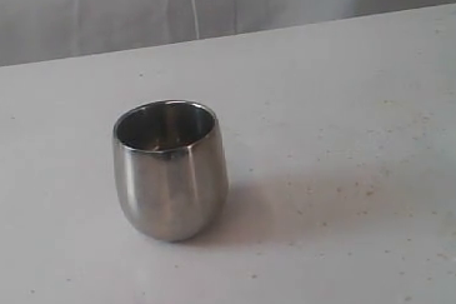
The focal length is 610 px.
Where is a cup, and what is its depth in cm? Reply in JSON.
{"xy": [170, 170], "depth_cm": 36.1}
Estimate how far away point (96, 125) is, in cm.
56.2
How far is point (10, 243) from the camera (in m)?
0.421
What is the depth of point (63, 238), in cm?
41.8
